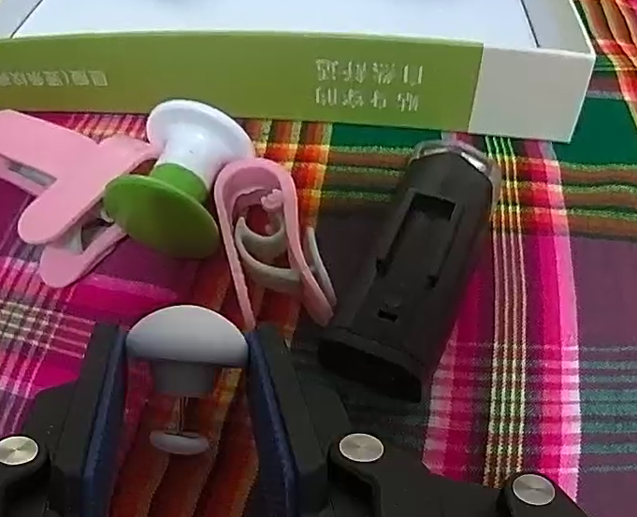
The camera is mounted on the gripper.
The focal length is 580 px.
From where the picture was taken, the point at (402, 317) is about 12.6 centimeters away.
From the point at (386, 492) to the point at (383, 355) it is 4.7 centimeters.
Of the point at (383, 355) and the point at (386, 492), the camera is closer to the point at (386, 492).
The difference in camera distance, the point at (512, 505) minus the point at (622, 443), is -5.1 centimeters.
